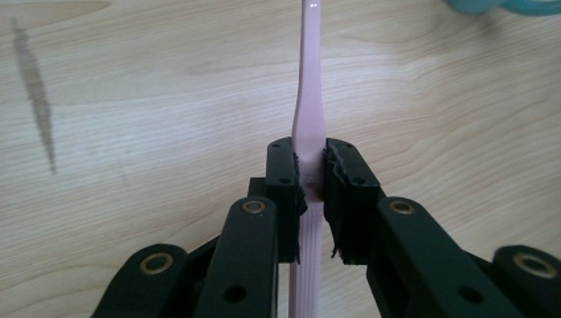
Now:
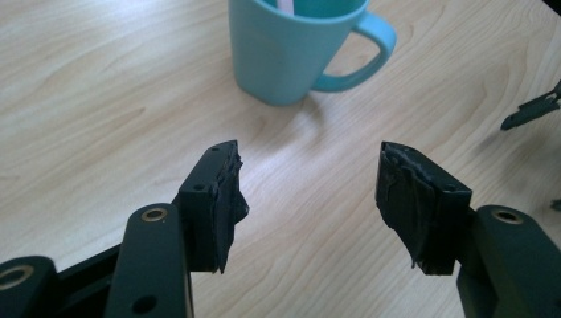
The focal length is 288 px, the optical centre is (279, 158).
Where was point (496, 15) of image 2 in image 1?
out of view
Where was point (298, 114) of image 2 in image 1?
[469, 26]
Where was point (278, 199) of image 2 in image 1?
[433, 93]
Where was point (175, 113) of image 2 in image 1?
out of view
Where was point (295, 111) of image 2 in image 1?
[468, 23]
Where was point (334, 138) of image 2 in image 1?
[491, 61]
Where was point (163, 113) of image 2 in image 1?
out of view
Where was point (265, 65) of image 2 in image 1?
out of view
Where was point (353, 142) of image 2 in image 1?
[506, 72]
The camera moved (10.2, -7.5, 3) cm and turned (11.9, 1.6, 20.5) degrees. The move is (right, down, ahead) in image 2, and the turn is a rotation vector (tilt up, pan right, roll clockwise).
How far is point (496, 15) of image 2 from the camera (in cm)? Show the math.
In image 1: out of view, so can't triangulate
Depth ≈ 36.2 cm
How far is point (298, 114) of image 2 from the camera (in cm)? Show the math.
In image 1: (469, 26)
Lens distortion: small
Without the rotation = (469, 26) rotated by (-11.9, -1.6, -20.5) degrees = (400, 44)
Disparity in x = 400 - 298 = 102 px
Pixels from centre = 400 - 279 = 121 px
Depth = (focal length × move right - pixels from centre × move ahead) / disparity = (288 × 10.2 - 121 × 3) / 102 = (2937.6 - 363) / 102 = 2574.6 / 102 = 25.2 cm
